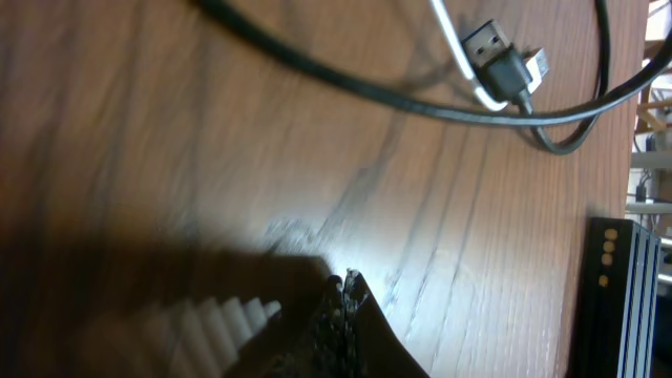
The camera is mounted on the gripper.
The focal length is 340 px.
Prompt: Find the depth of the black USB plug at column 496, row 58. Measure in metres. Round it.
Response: About 0.13 metres.

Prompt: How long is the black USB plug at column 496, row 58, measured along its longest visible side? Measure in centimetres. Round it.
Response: About 4 centimetres.

